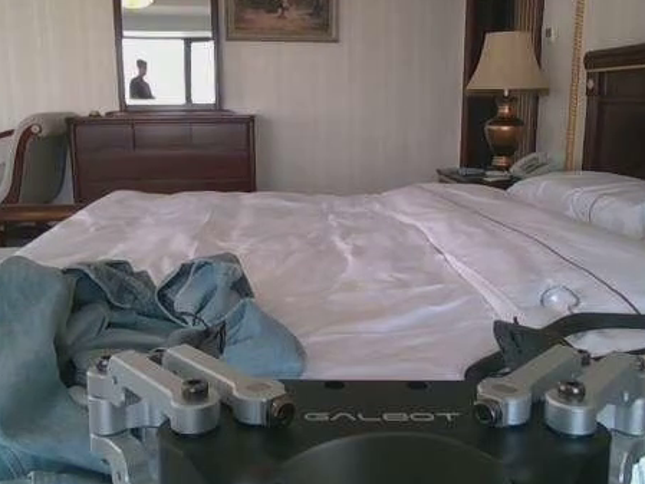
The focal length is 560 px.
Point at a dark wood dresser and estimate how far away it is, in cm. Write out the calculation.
Position in the image: (190, 151)
Edges: (73, 159), (253, 147)
Size in the image = sqrt((253 - 73)^2 + (159 - 147)^2) = 180 px
Actual size: about 112.9 cm
Distance = focal length * actual size / size in the image = 560 * 112.9 / 180 = 351.2 cm
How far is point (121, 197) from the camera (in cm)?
201.0
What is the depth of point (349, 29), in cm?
408.3
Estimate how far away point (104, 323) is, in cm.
77.4
